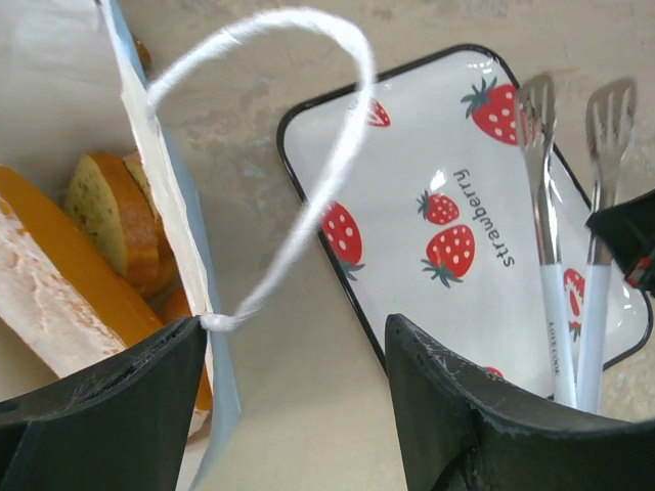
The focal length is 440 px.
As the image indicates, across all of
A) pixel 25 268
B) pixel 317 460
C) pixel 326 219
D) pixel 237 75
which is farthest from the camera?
pixel 237 75

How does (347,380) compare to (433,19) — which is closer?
(347,380)

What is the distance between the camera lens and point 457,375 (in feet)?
0.30

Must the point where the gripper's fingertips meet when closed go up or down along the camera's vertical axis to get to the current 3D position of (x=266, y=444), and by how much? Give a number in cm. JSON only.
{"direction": "down", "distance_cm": 14.7}

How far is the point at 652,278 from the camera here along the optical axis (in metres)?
0.27

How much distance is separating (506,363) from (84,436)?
1.347 feet

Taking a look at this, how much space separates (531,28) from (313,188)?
32.7cm

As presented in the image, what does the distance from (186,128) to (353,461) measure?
35.0cm

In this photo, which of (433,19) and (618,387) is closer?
(618,387)

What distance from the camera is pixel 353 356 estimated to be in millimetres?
403

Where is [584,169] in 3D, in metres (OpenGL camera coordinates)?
(0.275, 0.082, -0.477)

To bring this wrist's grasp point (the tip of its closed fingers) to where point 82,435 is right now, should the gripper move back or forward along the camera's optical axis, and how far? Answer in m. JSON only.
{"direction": "back", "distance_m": 0.079}

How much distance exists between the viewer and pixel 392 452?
0.39 meters

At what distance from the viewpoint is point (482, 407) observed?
0.240 feet

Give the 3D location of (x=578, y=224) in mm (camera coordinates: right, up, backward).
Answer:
(257, 21, -456)

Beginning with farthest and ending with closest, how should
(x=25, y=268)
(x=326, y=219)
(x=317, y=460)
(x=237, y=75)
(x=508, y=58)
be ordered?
(x=508, y=58) > (x=237, y=75) > (x=326, y=219) > (x=317, y=460) > (x=25, y=268)

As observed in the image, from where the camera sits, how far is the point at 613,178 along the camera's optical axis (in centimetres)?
34.6

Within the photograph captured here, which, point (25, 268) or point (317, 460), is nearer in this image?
point (25, 268)

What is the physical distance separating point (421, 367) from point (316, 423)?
0.32 m

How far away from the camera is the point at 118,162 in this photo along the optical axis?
0.30 metres

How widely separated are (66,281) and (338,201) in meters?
0.26

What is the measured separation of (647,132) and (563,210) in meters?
0.15

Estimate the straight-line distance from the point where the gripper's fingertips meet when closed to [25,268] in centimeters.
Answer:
15.4

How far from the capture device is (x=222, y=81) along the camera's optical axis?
45.1 cm

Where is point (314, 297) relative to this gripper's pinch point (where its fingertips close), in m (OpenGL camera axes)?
(-0.001, -0.023, -0.264)

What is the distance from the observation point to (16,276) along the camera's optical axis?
0.21 metres

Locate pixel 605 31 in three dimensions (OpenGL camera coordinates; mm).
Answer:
(326, 251, -523)
